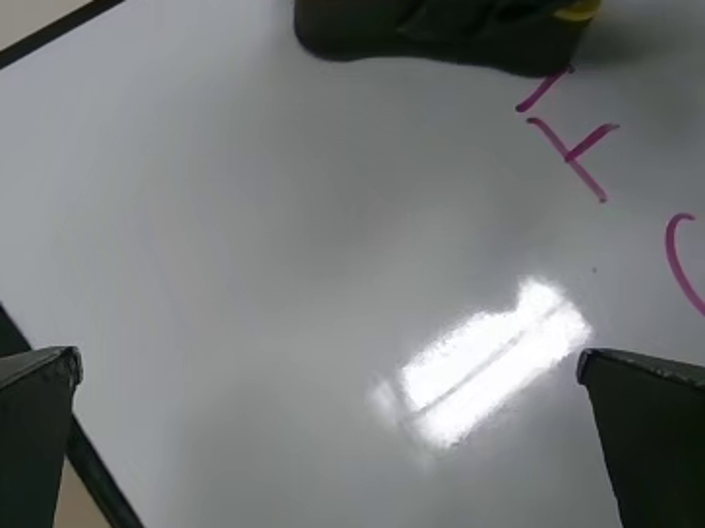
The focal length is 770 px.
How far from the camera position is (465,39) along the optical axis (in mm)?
183

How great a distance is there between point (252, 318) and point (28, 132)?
71 mm

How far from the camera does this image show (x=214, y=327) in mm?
159

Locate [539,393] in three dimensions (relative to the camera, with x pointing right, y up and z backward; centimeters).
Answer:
(3.8, -2.7, -16.0)

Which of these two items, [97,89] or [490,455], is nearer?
[490,455]

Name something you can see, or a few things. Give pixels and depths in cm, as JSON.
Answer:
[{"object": "short reddish stroke", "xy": [545, 89], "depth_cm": 19.1}]

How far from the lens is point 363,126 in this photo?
0.600ft

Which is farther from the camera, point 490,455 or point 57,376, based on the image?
point 490,455

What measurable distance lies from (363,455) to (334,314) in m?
0.030

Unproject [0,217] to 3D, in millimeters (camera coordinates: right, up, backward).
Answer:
(-79, 11, -164)

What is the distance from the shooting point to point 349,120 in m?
0.183

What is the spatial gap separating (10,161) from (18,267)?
27 millimetres

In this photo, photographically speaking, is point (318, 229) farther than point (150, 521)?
Yes

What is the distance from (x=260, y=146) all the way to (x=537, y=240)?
66mm

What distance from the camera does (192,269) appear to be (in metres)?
0.164

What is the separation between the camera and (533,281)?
0.170m

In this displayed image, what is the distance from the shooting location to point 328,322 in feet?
0.531

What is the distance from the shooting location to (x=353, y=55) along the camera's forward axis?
0.626 feet
